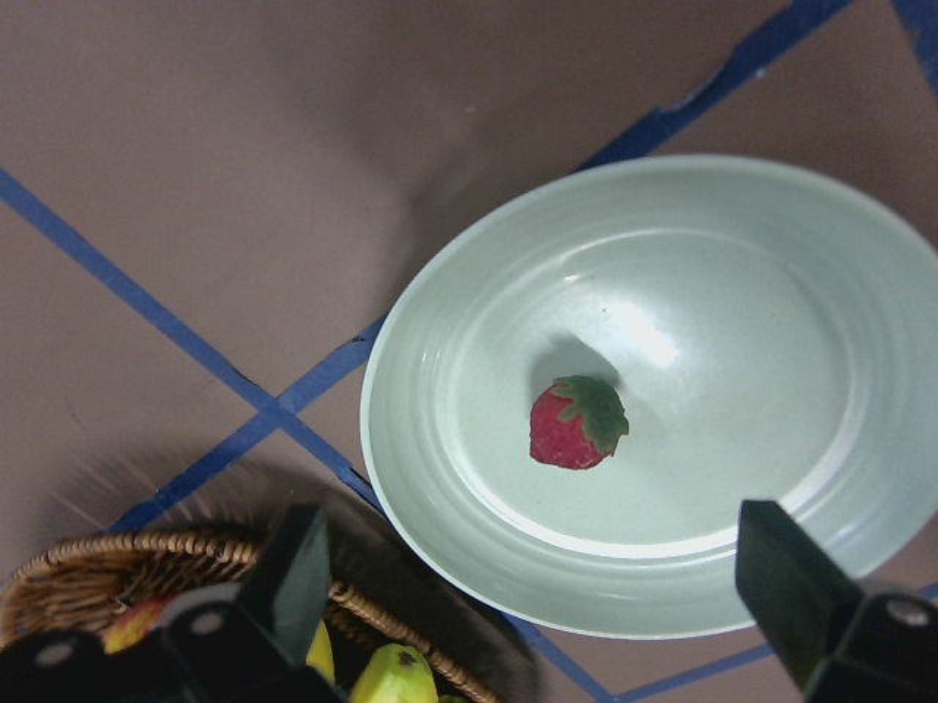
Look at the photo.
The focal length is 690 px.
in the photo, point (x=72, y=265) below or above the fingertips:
above
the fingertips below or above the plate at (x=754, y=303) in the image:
below
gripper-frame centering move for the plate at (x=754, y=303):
0.073 m right and 0.040 m up
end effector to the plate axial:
0.068 m
